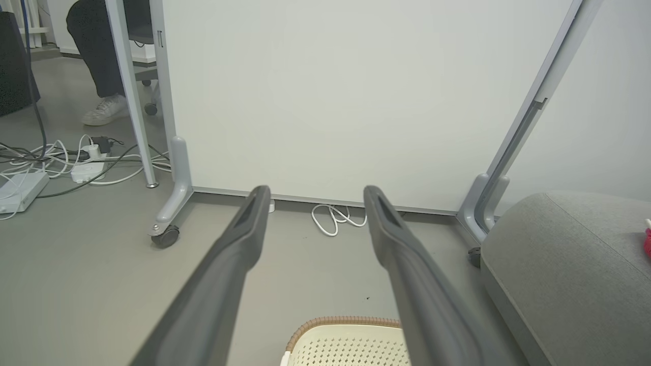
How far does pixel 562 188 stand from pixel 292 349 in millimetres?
1018

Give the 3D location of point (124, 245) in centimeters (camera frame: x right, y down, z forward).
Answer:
(-53.4, 18.8, 63.9)

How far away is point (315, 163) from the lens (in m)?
0.749

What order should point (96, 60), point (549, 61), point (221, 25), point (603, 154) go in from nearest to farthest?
point (221, 25) → point (549, 61) → point (603, 154) → point (96, 60)

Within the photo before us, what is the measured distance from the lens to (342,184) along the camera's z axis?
792 millimetres

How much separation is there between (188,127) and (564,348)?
0.938m

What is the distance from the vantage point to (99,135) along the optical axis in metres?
1.177

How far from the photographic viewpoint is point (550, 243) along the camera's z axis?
46.5 cm

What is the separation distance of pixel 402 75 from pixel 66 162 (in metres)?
1.186

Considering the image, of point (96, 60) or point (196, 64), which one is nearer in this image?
point (196, 64)

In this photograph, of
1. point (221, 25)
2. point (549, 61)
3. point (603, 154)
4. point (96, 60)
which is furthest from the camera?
point (96, 60)

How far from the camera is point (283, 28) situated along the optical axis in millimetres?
567

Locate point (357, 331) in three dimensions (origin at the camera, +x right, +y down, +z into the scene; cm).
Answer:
(5.3, 26.5, 41.4)

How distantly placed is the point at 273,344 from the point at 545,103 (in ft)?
3.040

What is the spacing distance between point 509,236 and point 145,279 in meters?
0.859

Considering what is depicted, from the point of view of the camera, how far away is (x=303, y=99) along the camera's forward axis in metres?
0.652

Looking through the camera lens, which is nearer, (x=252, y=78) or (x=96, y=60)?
(x=252, y=78)

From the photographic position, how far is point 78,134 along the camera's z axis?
1.165 meters

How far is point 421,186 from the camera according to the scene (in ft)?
2.656

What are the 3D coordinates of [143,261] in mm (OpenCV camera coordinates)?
(-460, 218, 609)

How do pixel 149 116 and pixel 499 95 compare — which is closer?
pixel 499 95

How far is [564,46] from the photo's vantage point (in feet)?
2.000

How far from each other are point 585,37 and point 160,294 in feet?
3.968
